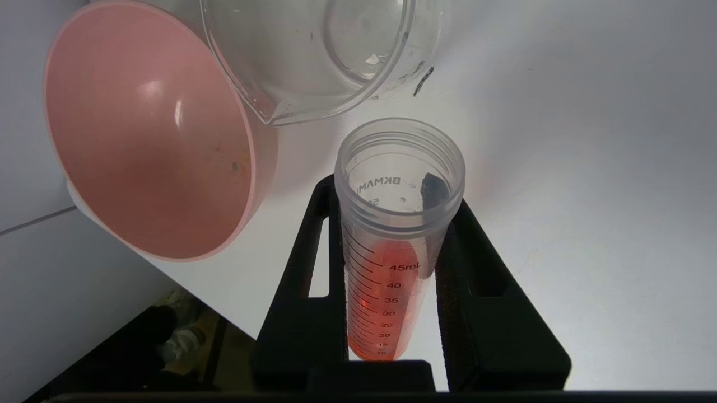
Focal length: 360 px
Depth to the red tube at (386, 280), please. I need it in inches.
Around 4.3 inches.
How far back from the spot at (69, 150) is the spot at (43, 271) along the optical axis in inches?
Around 6.4 inches.
The spot at (129, 101) is how far from the camera in inches?
Around 9.7 inches.
Guess how far the spot at (482, 335) is from the lens. I need it in inches.
Around 2.7 inches.
Quick one: depth of the spot at (286, 327) in inches?
Around 2.8 inches.
how far away is the spot at (503, 300) from the camera in this shot
I need it in inches.
Around 3.0 inches.
